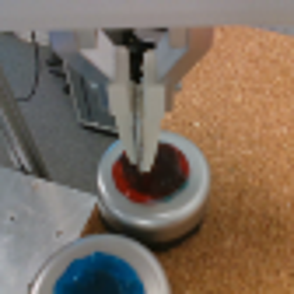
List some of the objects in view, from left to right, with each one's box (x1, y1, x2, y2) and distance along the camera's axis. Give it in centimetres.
metal plate: [0, 168, 94, 294]; 72.1 cm
metal pole: [0, 70, 49, 178]; 68.3 cm

